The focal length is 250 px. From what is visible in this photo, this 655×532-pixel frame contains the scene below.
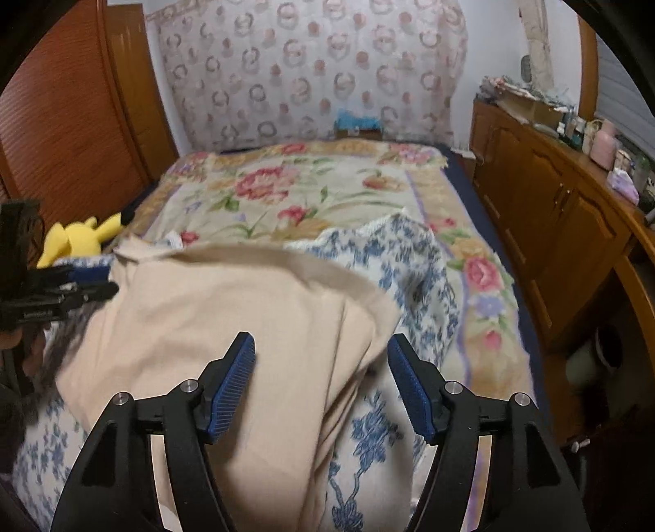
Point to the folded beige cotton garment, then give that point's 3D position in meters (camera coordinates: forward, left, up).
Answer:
(229,323), at (0.144, 0.055, -0.032)

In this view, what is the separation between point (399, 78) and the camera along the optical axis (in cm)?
128.8

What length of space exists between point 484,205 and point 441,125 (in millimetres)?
649

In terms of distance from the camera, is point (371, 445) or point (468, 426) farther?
point (371, 445)

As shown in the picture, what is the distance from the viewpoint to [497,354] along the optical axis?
384mm

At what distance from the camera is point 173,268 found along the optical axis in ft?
0.573

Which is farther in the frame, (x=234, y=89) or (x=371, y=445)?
(x=234, y=89)

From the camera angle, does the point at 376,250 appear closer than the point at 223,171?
Yes

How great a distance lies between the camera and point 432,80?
122.1 cm

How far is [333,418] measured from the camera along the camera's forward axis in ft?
0.389

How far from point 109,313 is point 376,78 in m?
1.883

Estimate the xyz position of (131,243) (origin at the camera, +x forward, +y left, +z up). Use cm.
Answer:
(20.4, 19.4, 2.9)

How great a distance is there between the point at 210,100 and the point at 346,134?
3.761 feet

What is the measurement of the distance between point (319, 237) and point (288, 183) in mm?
388

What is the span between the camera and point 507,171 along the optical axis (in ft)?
3.533

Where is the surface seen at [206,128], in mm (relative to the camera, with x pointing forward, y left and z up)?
(1723, 968, 1204)

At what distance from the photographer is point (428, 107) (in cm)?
137.3

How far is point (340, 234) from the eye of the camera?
60.7 centimetres
